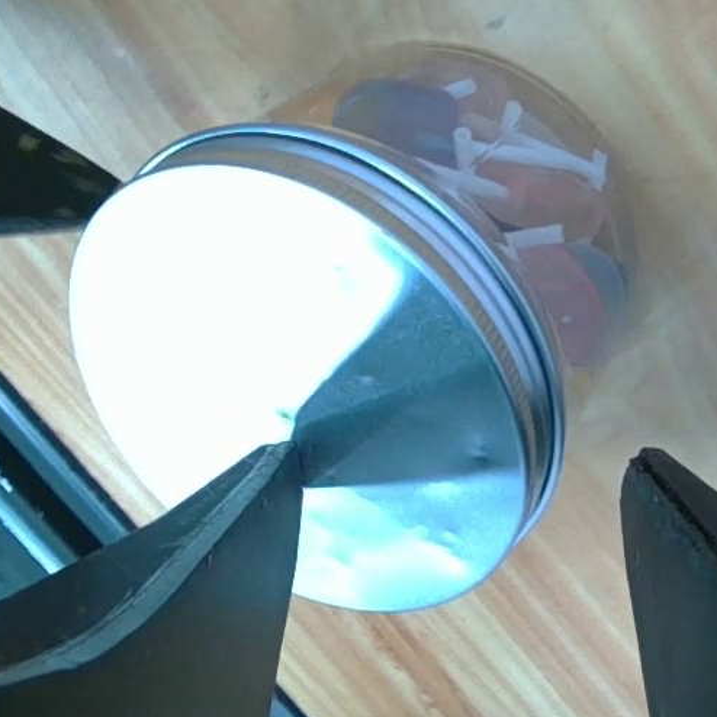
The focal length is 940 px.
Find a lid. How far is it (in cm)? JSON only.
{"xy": [301, 311], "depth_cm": 13.3}
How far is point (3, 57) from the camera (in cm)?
21.7
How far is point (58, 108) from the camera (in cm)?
21.9
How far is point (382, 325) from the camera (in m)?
0.129
